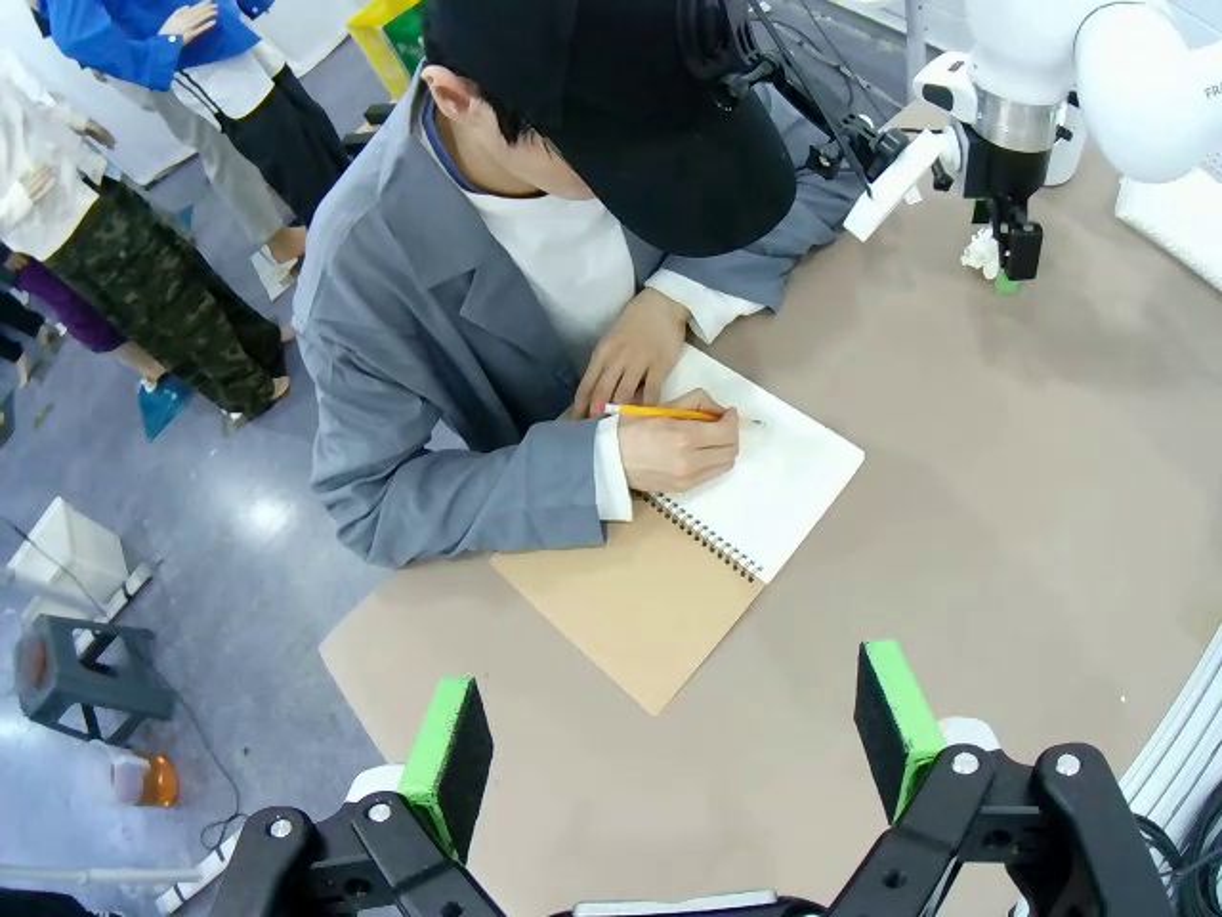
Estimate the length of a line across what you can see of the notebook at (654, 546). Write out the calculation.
Physical size ≈ 27.8 cm
Endpoints: (571, 641), (783, 402)
Size in pixels = √((783 - 571)² + (641 - 402)²) = 319 px
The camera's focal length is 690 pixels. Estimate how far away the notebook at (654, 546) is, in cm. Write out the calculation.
Distance = focal length × physical size / size in pixels = 690 × 27.8 / 319 = 60.1 cm
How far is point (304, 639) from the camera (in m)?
1.642
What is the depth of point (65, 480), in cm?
221.4
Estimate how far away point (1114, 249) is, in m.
0.567
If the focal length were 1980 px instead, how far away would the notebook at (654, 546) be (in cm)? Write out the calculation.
Distance = focal length × physical size / size in pixels = 1980 × 27.8 / 319 = 172.6 cm
